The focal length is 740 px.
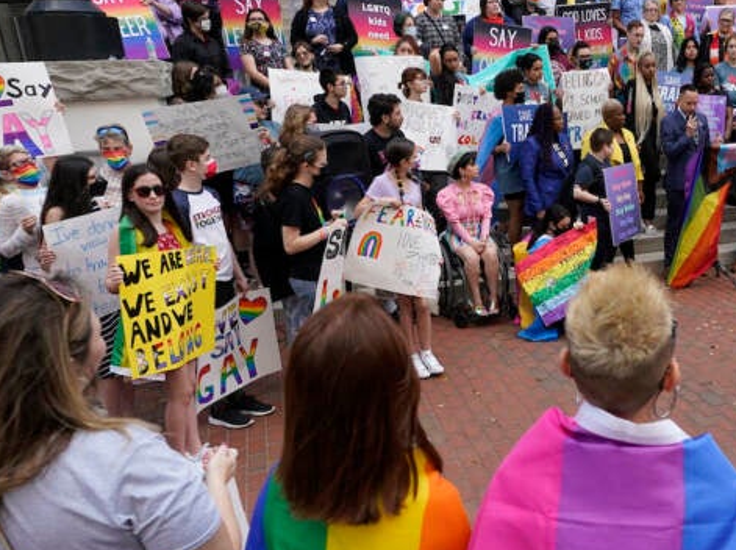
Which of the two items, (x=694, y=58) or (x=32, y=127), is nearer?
(x=32, y=127)

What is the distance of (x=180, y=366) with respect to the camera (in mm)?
4740

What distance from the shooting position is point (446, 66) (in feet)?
30.8

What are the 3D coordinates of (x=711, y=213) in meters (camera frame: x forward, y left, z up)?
(7.82, -3.76, 0.68)

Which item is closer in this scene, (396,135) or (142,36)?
(396,135)

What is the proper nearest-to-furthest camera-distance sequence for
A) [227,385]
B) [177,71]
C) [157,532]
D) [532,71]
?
[157,532]
[227,385]
[177,71]
[532,71]

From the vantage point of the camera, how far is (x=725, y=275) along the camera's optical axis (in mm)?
8348

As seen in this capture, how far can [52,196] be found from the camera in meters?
4.85

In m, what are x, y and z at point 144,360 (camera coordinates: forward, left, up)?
(4.51, 1.29, -0.51)

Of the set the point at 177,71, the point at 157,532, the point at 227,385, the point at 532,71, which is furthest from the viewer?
the point at 532,71

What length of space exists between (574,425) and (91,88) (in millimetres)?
6239

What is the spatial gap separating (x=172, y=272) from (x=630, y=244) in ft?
18.1

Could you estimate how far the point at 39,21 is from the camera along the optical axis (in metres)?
6.76

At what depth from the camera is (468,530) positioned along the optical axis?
70.2 inches

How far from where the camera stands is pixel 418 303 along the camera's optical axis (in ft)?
20.9

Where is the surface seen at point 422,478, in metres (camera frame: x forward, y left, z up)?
(1.76, -0.13, -0.49)

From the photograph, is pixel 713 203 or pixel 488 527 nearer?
pixel 488 527

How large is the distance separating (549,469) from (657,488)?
0.24 m

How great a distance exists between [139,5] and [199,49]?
1.07 metres

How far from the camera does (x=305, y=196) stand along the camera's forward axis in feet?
18.4

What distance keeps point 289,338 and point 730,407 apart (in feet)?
11.9

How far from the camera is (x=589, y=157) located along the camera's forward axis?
7.63 meters

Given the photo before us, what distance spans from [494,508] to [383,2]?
9173 millimetres
